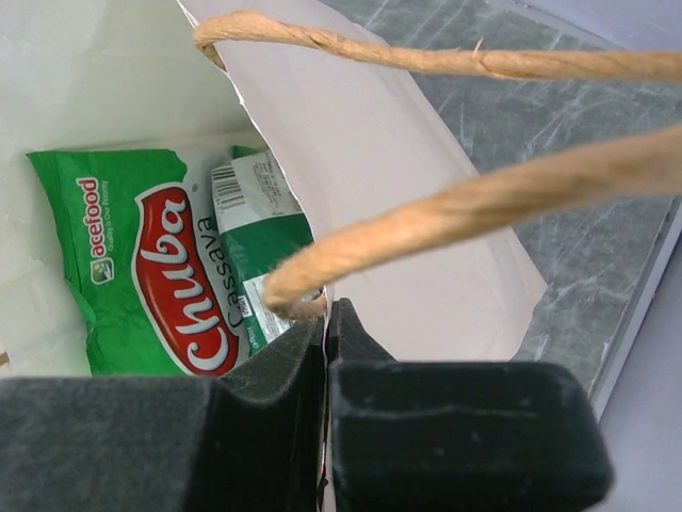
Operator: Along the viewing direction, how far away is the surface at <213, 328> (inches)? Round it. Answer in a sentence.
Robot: The camera sees the surface at <213, 328> at a depth of 11in.
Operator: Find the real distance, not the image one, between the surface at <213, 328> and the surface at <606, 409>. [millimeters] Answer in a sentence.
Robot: distance from the surface at <213, 328> to the surface at <606, 409> is roughly 385mm
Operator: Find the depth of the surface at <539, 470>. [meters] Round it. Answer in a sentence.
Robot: In this image, the depth of the surface at <539, 470> is roughly 0.03m.
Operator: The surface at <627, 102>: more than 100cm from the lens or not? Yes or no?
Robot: No.
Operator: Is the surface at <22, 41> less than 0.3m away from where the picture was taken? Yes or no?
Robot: Yes.
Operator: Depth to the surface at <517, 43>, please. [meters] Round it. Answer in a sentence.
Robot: The surface at <517, 43> appears at a camera distance of 0.42m.
